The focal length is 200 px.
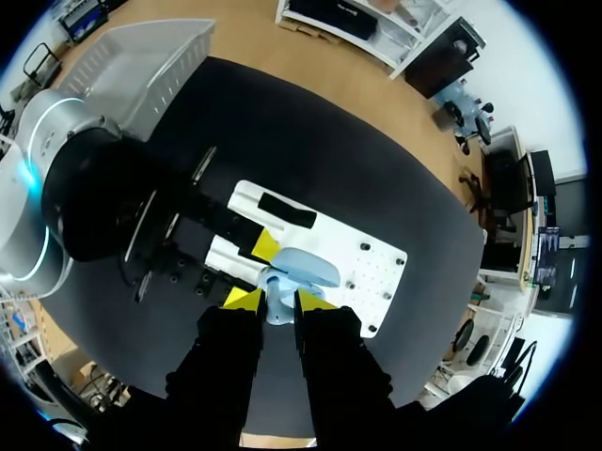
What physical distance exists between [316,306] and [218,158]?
22.9cm

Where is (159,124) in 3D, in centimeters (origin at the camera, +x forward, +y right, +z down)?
(23.2, -19.7, -14.5)

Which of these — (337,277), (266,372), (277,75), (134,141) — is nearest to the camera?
(337,277)

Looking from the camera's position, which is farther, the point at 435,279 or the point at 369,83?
the point at 369,83

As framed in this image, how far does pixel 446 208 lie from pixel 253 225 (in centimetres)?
42.3

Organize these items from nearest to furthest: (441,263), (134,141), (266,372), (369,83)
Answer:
(134,141), (266,372), (441,263), (369,83)

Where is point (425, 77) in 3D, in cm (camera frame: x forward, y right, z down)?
(112.0, 124.0, -128.6)

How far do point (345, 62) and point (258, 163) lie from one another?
5.175 feet

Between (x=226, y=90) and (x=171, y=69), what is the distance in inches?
3.88

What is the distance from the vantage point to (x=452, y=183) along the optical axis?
1.315m

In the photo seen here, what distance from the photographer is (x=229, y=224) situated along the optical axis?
5.01 inches

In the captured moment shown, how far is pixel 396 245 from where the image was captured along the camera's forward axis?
29.8 cm

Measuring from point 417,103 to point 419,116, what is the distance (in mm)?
150

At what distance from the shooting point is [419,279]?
309 mm

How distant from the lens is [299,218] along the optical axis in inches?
9.17

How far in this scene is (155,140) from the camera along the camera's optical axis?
9.07 inches

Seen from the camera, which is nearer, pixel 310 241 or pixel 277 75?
pixel 310 241

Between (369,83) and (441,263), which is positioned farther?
(369,83)

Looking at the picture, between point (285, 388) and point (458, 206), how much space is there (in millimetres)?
533

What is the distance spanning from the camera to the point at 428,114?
131.0 cm

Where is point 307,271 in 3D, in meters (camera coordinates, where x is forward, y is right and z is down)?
(0.120, 0.012, 0.032)

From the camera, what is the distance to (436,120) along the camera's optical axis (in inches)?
50.54

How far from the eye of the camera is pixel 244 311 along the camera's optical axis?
85 millimetres
